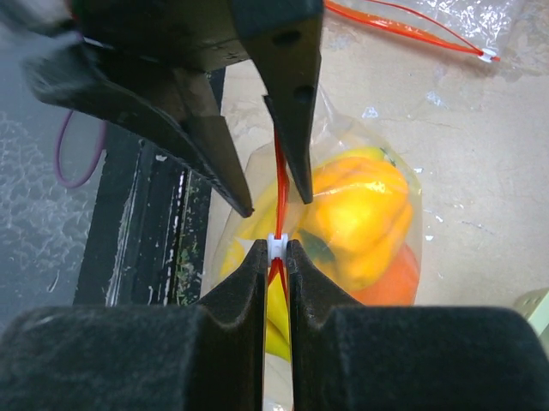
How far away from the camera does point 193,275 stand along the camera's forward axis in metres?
0.36

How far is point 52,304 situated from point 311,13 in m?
0.42

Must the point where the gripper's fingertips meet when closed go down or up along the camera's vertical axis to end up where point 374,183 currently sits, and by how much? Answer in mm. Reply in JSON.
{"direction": "up", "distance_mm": 31}

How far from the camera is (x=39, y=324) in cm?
3.3

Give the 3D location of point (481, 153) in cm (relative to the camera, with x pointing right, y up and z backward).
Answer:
(20.5, 5.7, -33.9)

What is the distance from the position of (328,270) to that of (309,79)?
111 mm

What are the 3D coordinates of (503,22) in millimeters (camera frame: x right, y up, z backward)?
(248, 208, -369)

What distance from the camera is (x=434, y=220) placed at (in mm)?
328

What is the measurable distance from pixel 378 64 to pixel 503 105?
0.14 meters

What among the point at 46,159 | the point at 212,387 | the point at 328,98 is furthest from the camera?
the point at 46,159

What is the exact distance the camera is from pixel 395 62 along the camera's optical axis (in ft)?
1.28

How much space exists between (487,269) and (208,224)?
28.3 centimetres

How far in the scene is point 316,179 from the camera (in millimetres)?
205

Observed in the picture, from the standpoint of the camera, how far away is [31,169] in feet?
1.44

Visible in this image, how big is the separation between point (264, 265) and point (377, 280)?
11.4 centimetres

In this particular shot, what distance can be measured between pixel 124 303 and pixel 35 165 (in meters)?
0.24

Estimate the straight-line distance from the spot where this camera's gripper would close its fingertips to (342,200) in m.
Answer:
0.06

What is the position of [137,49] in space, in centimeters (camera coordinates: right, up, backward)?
(-4.7, 5.3, -10.9)

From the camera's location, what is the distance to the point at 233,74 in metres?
0.43

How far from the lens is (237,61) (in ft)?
0.56

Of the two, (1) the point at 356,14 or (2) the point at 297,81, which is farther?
(1) the point at 356,14

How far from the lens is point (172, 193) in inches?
15.47

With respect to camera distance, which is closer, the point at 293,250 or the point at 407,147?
the point at 293,250

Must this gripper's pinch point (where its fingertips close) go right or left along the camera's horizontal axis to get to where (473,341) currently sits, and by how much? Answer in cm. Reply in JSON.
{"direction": "right", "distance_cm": 2.0}

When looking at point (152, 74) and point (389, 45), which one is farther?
point (389, 45)

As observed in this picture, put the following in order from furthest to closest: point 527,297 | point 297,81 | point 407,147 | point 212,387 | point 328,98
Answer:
1. point 328,98
2. point 407,147
3. point 527,297
4. point 297,81
5. point 212,387

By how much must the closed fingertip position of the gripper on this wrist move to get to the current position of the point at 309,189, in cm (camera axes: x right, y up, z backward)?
(1.6, 2.6, -2.4)
